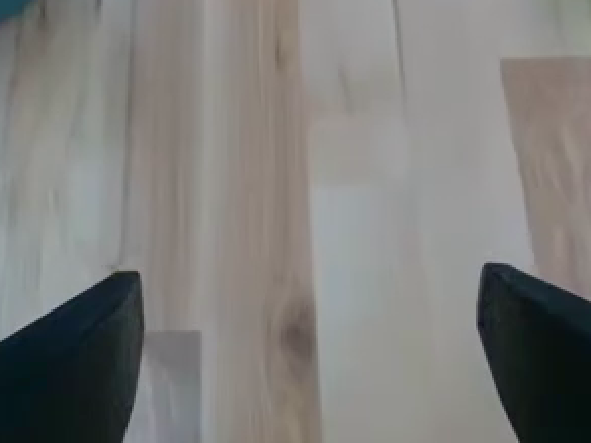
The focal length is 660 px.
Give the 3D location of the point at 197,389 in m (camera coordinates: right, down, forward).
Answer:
(-0.037, 0.062, 0.246)

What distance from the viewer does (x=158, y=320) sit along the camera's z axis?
254 millimetres

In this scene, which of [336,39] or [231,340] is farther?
[336,39]

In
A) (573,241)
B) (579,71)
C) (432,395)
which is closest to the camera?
(432,395)

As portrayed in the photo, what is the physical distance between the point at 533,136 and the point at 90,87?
194mm

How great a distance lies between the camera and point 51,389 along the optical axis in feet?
0.23

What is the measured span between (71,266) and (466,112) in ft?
0.59

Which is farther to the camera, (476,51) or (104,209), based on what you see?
(476,51)

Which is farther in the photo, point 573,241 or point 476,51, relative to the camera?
point 476,51

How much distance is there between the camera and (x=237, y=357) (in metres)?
0.25

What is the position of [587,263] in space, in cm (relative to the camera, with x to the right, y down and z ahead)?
(11.4, 1.6, 26.8)

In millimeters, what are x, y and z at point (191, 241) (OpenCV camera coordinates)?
(-43, 8, 265)

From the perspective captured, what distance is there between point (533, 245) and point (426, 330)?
0.06 m

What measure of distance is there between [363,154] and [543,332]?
19.6 cm

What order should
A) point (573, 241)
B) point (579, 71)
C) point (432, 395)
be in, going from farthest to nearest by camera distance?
point (579, 71) → point (573, 241) → point (432, 395)

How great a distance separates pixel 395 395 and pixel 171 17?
0.19m

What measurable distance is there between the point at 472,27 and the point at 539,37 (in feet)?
0.10

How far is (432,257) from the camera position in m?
0.27

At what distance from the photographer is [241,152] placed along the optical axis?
27.8cm

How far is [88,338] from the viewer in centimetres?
8.0

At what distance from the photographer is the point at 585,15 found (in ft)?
1.00

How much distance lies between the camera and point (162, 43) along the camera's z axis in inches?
11.59

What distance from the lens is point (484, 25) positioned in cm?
30.3
